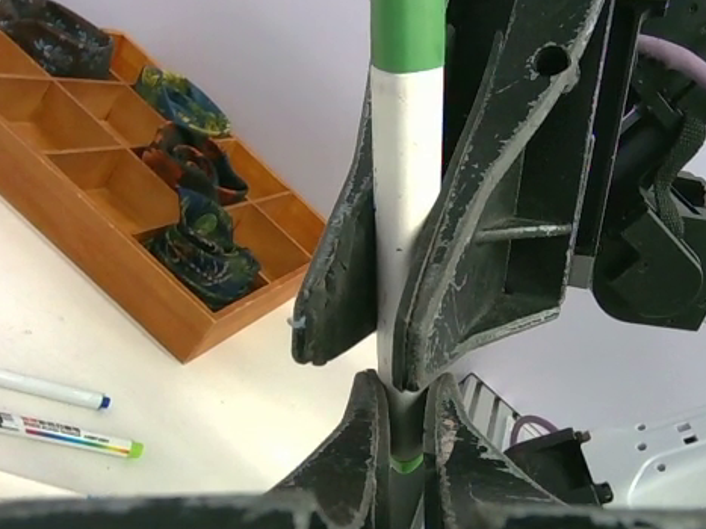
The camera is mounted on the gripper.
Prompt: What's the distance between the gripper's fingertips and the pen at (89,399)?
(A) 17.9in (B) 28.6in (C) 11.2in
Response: C

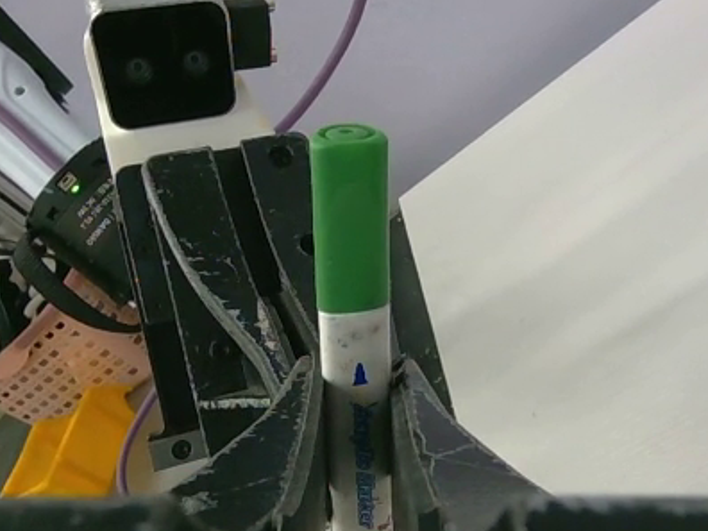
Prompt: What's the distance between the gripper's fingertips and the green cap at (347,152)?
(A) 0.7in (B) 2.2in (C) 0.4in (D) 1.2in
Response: B

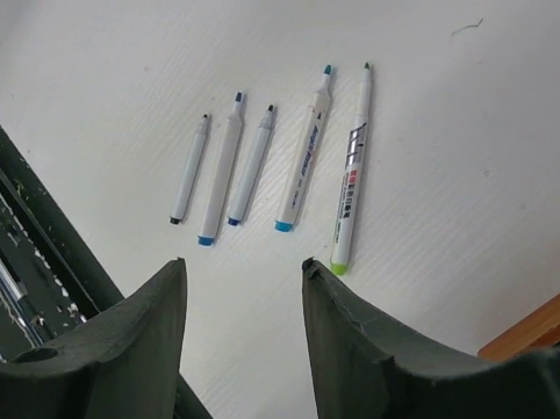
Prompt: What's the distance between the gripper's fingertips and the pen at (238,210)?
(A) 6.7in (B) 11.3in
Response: A

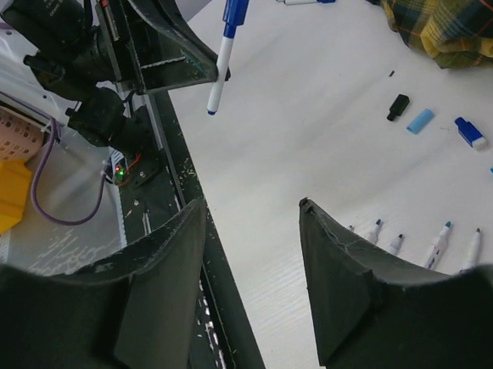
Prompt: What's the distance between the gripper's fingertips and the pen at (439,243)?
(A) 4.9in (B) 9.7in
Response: B

